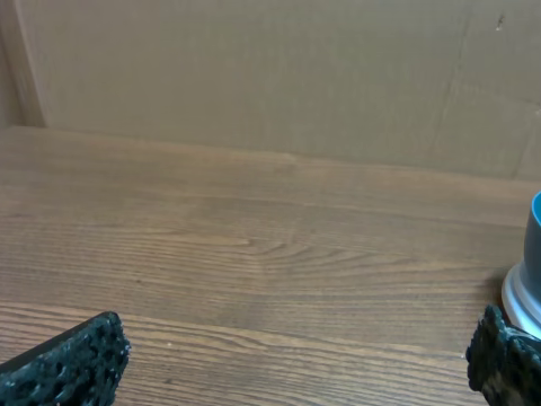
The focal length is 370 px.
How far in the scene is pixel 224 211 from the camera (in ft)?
1.494

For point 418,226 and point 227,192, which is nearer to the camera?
point 418,226

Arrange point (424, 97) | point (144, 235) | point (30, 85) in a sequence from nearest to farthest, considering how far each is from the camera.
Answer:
1. point (144, 235)
2. point (424, 97)
3. point (30, 85)

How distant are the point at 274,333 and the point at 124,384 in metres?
0.112

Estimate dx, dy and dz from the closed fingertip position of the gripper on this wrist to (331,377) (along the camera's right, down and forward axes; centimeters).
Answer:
(3.7, 9.4, 17.0)

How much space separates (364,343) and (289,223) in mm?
180

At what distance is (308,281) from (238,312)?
76 millimetres

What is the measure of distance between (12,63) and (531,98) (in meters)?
0.816

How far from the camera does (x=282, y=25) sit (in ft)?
1.735

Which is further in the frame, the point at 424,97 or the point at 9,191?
the point at 424,97

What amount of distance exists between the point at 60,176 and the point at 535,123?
0.702m

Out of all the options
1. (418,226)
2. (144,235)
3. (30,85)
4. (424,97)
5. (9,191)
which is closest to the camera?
(144,235)

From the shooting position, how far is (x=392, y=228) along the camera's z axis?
1.426 feet

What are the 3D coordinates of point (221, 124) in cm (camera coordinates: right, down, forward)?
(-7.9, -12.9, 61.7)

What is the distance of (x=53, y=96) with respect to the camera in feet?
2.096

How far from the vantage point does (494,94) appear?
52.4 cm

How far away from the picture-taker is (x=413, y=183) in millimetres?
543

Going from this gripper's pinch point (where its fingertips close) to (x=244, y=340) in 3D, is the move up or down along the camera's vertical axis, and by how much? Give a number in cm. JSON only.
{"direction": "down", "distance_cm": 7.4}

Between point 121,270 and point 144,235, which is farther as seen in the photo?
point 144,235

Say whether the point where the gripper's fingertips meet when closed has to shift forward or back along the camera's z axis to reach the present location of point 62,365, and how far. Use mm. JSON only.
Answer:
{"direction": "back", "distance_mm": 18}

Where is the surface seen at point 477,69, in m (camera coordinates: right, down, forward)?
(0.306, -0.198, 0.512)

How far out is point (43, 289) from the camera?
1.104ft

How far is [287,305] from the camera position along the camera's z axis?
0.325 m

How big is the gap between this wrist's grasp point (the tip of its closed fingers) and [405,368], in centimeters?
22.1

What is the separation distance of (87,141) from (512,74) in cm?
67.0

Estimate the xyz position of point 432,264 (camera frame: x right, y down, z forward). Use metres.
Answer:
(0.174, 0.066, 0.377)

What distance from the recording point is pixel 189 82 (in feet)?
1.939
